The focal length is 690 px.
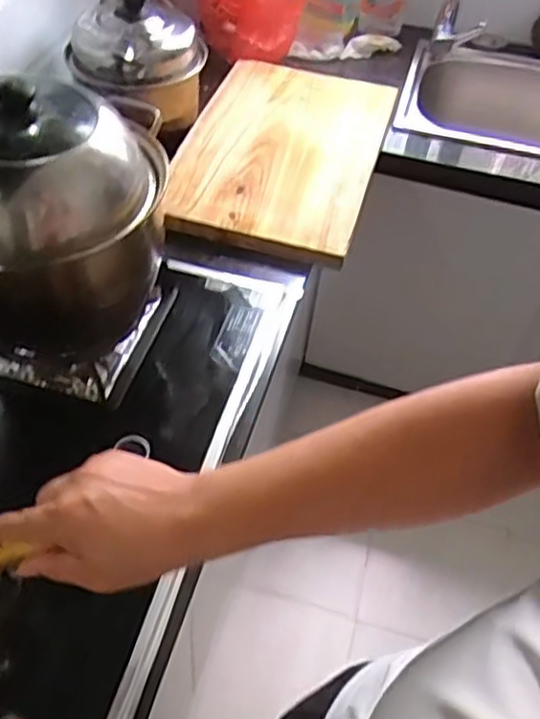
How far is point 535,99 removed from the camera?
1527 mm

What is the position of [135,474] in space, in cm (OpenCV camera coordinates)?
(-9.1, 7.7, 46.5)

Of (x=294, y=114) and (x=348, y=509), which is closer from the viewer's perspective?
(x=348, y=509)

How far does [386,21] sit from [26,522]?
1465mm

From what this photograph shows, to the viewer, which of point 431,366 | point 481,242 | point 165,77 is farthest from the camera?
point 431,366

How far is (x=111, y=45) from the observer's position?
1.013 meters

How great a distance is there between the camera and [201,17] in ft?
4.349

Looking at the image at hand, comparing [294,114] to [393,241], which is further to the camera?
[393,241]

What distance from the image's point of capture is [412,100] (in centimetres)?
128.7

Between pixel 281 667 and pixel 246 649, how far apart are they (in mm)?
77

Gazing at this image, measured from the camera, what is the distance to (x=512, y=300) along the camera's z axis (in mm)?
1594

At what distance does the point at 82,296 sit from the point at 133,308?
8.7 cm

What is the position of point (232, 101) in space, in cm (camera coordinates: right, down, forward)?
(-7.1, -48.2, 126.1)

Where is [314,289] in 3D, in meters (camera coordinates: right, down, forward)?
(0.107, -0.171, 1.672)

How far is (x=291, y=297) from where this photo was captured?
3.226ft

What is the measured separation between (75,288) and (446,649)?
0.471 m

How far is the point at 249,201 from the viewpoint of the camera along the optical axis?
3.564 feet

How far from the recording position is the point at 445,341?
1.760 meters

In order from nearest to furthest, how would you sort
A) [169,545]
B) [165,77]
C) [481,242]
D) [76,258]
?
[169,545]
[76,258]
[165,77]
[481,242]

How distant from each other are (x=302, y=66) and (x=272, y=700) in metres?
1.268

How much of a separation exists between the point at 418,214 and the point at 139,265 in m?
0.798

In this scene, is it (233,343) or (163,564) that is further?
(233,343)

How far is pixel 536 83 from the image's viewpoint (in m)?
1.514
